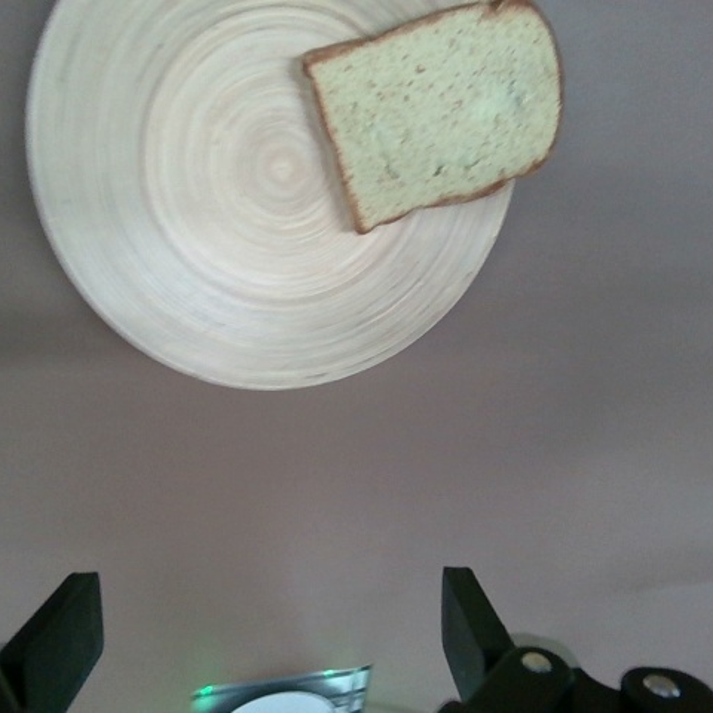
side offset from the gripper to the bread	9 cm to the right
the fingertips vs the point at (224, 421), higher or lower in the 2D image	Lower
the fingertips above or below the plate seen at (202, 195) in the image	Below
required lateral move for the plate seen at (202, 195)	Left
